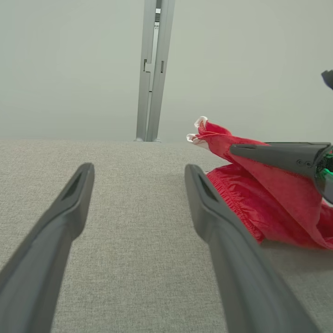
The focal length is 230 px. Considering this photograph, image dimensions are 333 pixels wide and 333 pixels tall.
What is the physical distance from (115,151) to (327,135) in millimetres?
914

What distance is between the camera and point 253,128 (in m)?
0.880

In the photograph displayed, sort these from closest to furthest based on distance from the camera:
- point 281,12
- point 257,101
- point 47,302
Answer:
point 47,302
point 281,12
point 257,101

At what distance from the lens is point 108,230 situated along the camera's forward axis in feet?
0.834

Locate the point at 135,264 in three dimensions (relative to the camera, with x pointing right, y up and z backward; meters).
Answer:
(-0.031, -0.098, -0.227)

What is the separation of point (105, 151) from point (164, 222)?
0.672 feet

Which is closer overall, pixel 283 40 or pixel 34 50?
pixel 34 50

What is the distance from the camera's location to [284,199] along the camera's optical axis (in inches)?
9.15

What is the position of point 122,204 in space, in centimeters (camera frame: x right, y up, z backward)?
(-5.7, -5.0, -29.2)

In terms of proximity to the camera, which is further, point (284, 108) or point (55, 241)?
point (284, 108)

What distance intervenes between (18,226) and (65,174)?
0.110 metres

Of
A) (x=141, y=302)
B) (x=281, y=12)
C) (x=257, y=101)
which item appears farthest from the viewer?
(x=257, y=101)

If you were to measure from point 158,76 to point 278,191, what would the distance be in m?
0.579

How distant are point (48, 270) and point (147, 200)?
24.9cm

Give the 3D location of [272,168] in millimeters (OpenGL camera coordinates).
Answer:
(100, -2, -233)

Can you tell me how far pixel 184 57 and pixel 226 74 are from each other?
0.154 m

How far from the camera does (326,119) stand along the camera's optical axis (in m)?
0.927

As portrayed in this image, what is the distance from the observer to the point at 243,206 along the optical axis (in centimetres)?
25.9

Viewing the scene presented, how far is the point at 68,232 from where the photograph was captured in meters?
0.073

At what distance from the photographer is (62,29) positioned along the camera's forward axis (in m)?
0.575

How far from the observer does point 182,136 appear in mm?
826

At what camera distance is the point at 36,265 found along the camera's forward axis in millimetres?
56

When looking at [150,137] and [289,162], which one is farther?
[150,137]
